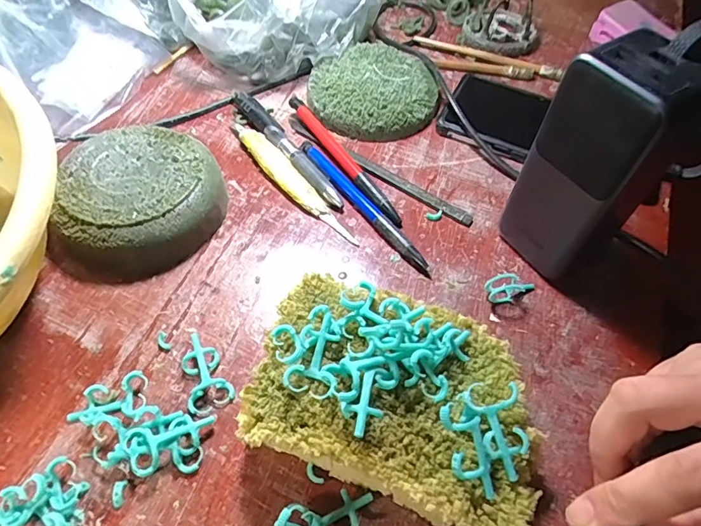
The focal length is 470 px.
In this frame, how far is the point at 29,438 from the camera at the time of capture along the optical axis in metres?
0.24

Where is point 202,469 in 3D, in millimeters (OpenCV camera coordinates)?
(-73, 101, 230)

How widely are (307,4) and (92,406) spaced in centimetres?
31.8

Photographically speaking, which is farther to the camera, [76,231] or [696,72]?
[76,231]

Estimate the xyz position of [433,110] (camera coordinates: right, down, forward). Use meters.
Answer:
(0.069, -0.126, 0.387)

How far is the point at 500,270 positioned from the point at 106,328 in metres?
0.24

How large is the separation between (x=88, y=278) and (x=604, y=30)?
0.51 m

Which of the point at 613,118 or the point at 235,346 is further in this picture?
the point at 235,346

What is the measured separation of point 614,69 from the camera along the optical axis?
0.21 metres

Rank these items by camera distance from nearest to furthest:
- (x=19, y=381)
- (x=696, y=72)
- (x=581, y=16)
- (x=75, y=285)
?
(x=696, y=72) < (x=19, y=381) < (x=75, y=285) < (x=581, y=16)

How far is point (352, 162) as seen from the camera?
34.7 centimetres

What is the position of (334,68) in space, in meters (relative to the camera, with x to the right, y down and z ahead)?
(-0.013, -0.162, 0.391)

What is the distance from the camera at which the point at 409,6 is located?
19.69 inches

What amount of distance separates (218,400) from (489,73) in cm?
36.3

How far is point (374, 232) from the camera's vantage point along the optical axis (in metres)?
0.32

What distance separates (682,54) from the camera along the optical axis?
8.32 inches

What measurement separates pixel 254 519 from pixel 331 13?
0.36m

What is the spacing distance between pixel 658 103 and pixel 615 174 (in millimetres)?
38

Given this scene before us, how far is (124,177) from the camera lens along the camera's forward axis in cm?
29.1

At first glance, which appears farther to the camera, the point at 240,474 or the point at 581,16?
the point at 581,16

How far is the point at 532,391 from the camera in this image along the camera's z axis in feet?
0.85

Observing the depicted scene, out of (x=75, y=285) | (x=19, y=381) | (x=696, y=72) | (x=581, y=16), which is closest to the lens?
(x=696, y=72)

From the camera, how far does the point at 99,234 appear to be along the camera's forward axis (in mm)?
274
